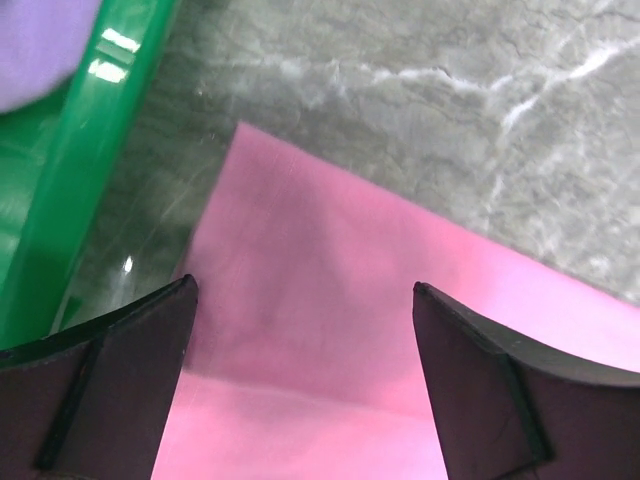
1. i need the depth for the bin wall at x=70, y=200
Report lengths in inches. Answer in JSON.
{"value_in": 3}
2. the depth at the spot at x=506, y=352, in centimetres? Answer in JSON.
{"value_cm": 8}
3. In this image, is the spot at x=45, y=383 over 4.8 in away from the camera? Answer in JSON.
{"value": false}
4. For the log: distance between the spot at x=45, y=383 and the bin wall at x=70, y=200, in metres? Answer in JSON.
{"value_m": 0.04}
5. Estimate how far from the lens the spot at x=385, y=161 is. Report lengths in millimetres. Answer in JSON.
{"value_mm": 162}
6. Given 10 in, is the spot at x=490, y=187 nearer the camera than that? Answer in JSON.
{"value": true}
